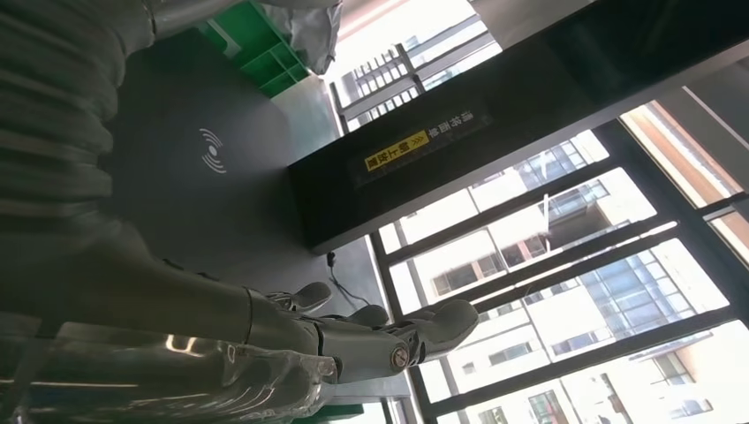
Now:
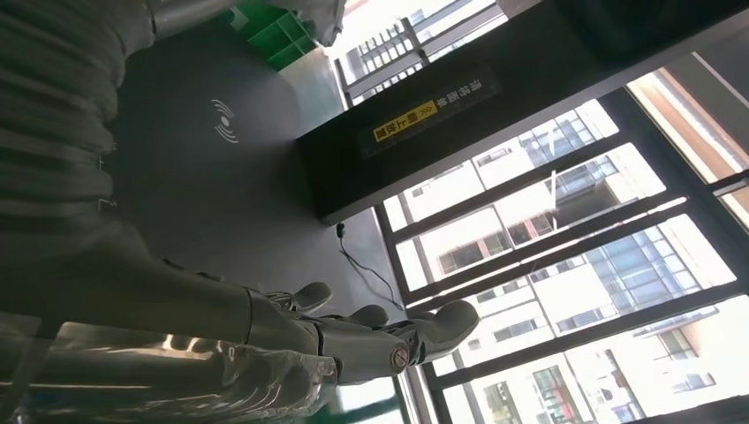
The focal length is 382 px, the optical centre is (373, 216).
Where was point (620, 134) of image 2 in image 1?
[610, 159]
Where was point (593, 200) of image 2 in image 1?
[585, 223]
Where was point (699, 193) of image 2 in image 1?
[689, 218]
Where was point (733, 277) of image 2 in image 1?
[726, 302]
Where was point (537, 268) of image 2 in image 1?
[531, 291]
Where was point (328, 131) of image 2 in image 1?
[319, 158]
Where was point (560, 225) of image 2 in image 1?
[553, 247]
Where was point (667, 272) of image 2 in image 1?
[660, 294]
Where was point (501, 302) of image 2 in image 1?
[495, 325]
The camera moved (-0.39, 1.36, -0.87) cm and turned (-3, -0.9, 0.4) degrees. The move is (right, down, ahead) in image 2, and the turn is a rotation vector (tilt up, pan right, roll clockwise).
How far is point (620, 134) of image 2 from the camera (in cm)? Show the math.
Same point in image 1: (610, 159)
Lens distortion: small
With the camera's turn undone = (610, 159) rotated by (3, 0.9, -0.4) degrees = (620, 136)
Parallax in y = 136 - 134 = 2 px, too small to triangulate
Depth ≈ 292.7 cm
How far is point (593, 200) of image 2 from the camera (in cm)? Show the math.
Same point in image 1: (585, 223)
Lens distortion: small
With the camera's turn undone = (585, 223) rotated by (3, 0.9, -0.4) degrees = (593, 201)
Parallax in y = 201 - 200 = 1 px, too small to triangulate
Depth ≈ 287.6 cm
